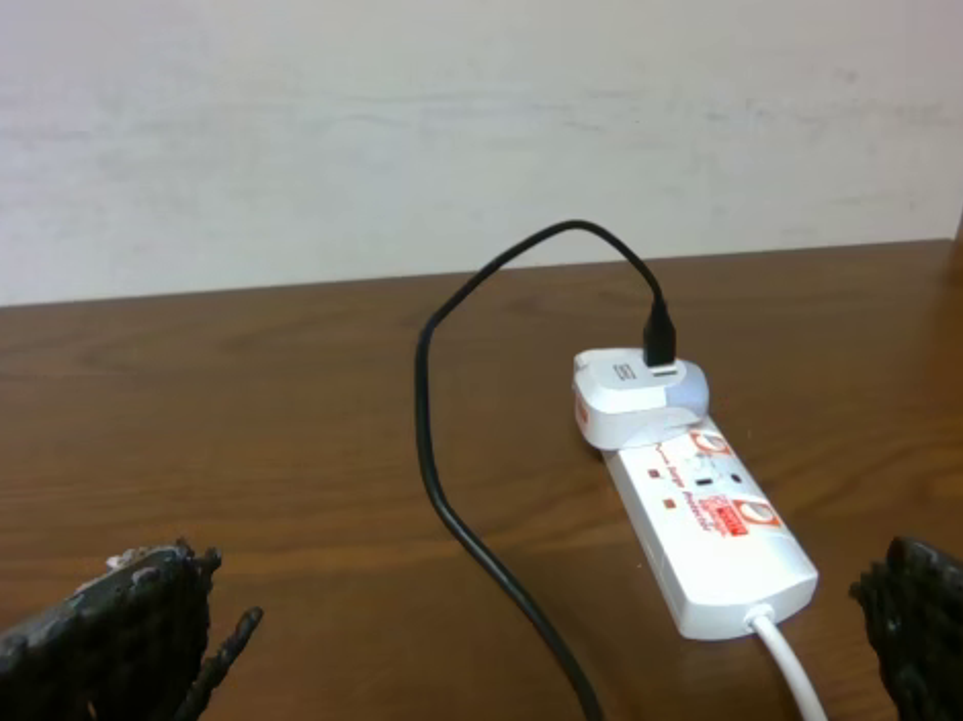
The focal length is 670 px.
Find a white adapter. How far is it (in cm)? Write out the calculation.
Location: (640, 400)
Opposite edges: (576, 399), (707, 399)
Apparent size = 707 - 576 = 131 px
Physical size ~ 6.9 cm
Depth = focal length * physical size / apparent size = 670 * 6.9 / 131 = 35.3 cm
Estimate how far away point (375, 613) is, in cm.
29.1
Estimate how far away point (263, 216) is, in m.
0.566
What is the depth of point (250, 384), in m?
0.457
